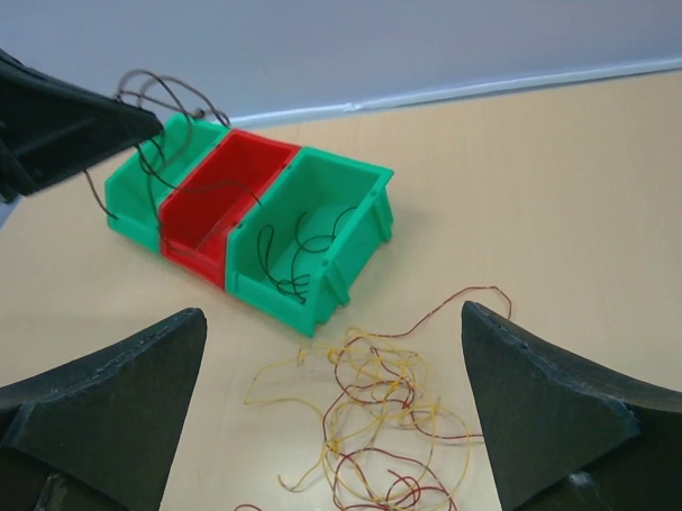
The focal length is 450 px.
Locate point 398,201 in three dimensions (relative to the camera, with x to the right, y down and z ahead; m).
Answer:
(0.068, -0.064, 0.530)

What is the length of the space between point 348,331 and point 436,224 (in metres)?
0.156

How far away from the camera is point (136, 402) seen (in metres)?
0.101

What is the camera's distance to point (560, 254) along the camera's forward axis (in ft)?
1.414

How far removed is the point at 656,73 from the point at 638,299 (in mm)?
332

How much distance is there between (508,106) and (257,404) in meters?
0.474

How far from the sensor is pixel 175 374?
0.124 metres

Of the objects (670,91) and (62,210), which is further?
(62,210)

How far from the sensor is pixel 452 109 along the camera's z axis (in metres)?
0.600

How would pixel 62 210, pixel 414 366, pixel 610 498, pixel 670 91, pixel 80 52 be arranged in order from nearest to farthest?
pixel 610 498
pixel 414 366
pixel 670 91
pixel 80 52
pixel 62 210

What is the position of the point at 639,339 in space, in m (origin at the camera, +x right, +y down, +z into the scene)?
(0.252, 0.071, 0.366)

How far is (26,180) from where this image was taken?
26.2 cm

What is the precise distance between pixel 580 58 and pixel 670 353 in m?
0.399

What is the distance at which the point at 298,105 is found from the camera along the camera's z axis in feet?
2.271

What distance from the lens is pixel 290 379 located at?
43.5cm

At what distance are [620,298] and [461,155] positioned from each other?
0.246 m

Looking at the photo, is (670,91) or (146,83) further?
(146,83)

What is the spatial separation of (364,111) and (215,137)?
8.68 inches

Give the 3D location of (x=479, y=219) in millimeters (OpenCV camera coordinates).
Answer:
(151, -39, 482)

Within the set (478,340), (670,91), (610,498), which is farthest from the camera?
(670,91)

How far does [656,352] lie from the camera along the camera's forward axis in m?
0.357

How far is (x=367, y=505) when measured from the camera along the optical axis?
1.152ft

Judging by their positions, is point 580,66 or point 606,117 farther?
point 580,66
